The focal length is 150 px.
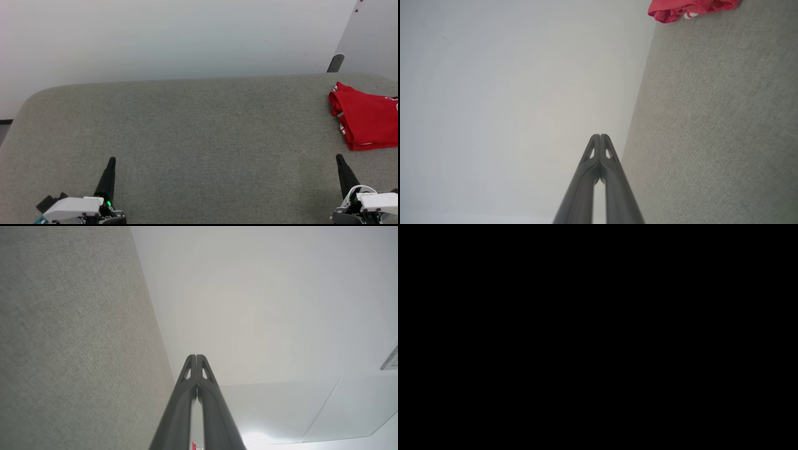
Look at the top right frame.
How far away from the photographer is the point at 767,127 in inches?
4.21

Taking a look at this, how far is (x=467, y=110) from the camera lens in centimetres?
54.2

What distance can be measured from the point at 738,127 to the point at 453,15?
68.1 centimetres

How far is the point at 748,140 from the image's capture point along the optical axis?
0.120 metres

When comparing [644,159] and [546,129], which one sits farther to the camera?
[546,129]

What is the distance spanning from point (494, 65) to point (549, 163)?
42.8 centimetres

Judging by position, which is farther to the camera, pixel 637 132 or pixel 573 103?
pixel 573 103

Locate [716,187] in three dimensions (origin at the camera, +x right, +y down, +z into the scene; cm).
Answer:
(11.6, 7.3, 14.6)

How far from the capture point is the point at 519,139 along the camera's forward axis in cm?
61.0

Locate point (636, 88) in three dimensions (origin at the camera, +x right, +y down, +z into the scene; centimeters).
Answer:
(14.3, -8.9, 56.8)

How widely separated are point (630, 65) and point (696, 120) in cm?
40.1

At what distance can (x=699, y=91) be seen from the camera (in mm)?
174

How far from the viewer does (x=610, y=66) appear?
53.1 cm

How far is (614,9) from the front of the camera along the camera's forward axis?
46.5 cm

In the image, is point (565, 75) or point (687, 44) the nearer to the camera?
point (687, 44)

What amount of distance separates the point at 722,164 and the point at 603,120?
18.75 inches

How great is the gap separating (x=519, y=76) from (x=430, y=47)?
27.4 centimetres

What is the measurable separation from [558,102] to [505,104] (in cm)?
18.7

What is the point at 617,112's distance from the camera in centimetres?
59.7

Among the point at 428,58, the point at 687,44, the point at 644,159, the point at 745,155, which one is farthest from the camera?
the point at 428,58

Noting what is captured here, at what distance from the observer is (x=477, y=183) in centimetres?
68.4

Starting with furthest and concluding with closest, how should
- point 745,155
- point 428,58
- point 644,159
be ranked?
point 428,58
point 644,159
point 745,155

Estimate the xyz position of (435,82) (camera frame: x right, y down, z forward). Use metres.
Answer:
(-0.545, -0.101, 0.491)
